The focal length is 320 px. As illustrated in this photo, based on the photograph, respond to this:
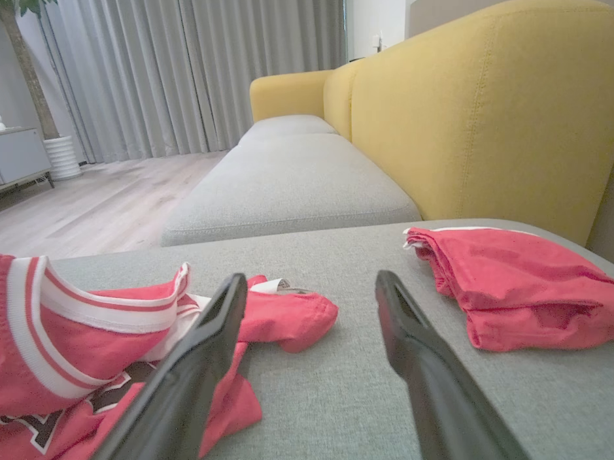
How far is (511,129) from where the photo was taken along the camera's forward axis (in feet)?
1.77

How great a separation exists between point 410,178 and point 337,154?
0.33 metres

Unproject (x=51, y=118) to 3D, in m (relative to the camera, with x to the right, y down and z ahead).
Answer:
(-2.240, -0.981, 2.845)

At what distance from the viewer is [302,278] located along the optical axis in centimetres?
33.6

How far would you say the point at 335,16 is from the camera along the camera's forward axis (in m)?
3.26

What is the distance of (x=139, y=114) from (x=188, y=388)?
157.66 inches

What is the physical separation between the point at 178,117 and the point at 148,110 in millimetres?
313

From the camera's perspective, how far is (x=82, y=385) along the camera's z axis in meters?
0.18

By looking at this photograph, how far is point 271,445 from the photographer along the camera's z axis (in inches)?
7.13

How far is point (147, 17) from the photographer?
3150mm

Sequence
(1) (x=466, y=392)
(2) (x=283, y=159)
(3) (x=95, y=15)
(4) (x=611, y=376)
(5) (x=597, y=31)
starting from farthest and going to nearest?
1. (3) (x=95, y=15)
2. (2) (x=283, y=159)
3. (5) (x=597, y=31)
4. (4) (x=611, y=376)
5. (1) (x=466, y=392)

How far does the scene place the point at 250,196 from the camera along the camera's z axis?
719mm

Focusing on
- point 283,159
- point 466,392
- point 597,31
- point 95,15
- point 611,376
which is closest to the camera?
point 466,392

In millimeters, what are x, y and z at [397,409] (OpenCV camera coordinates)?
(58, 115, 196)

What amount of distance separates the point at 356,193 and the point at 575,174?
0.40 meters

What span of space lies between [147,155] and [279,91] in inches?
70.91

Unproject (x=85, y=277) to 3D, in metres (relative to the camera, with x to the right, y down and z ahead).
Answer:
(-0.269, 0.058, 0.384)

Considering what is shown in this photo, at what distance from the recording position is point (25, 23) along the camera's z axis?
289.8cm

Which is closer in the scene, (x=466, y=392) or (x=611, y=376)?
(x=466, y=392)

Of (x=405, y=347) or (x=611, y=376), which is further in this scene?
(x=611, y=376)

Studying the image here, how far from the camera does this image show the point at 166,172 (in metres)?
2.79

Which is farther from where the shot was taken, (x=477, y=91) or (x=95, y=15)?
(x=95, y=15)

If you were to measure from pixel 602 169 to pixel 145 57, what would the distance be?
376.8 centimetres
